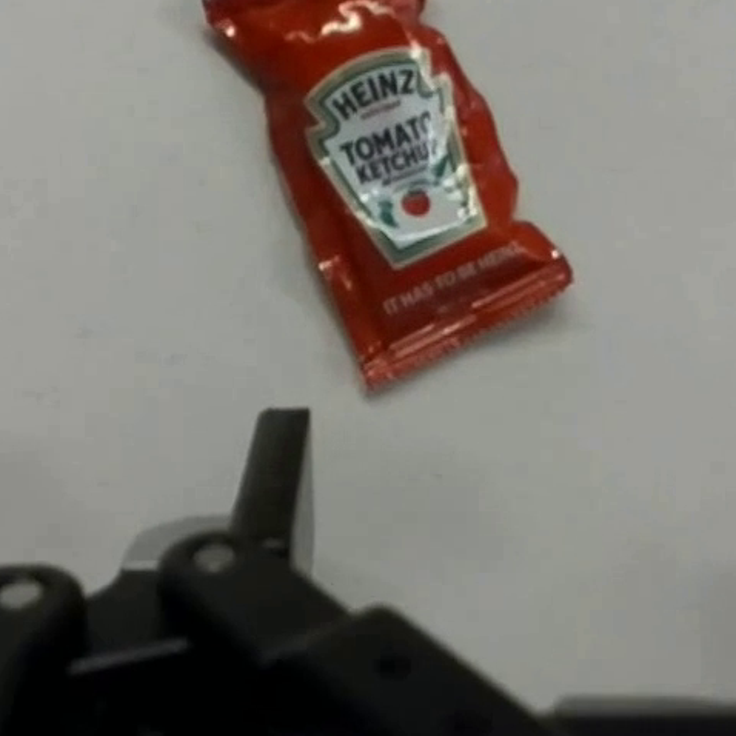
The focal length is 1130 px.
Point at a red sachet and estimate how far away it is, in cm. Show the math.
Pixel: (438, 268)
Endpoints: (290, 193), (489, 111)
Apparent size = √((489 − 290)² + (193 − 111)²) = 215 px
Actual size ≈ 3.6 cm
Distance from the camera = focal length × actual size ÷ apparent size = 1130 × 3.6 ÷ 215 = 18.9 cm
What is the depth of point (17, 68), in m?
0.18
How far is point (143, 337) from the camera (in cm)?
18.6
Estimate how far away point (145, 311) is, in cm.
18.6
